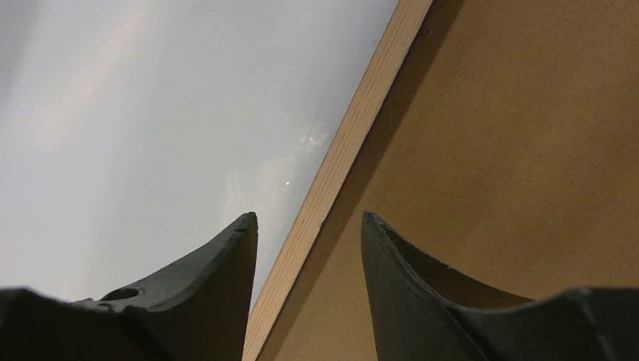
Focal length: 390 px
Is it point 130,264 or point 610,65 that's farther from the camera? point 130,264
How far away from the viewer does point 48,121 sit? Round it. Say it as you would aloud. twenty-seven centimetres
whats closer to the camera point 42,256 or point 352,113 point 352,113
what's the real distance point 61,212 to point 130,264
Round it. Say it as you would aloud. seven centimetres
